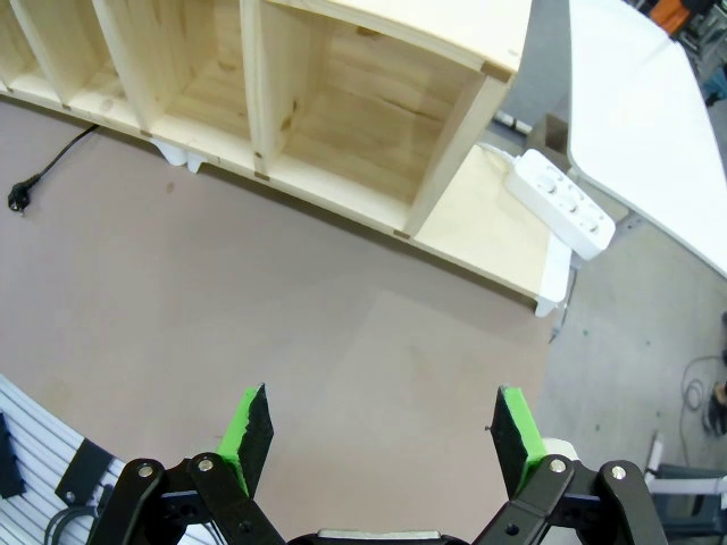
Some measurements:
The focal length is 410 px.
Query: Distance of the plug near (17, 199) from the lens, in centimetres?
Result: 46.4
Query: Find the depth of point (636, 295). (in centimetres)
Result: 173.6
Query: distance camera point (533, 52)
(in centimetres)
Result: 165.0
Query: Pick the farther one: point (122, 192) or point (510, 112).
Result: point (510, 112)
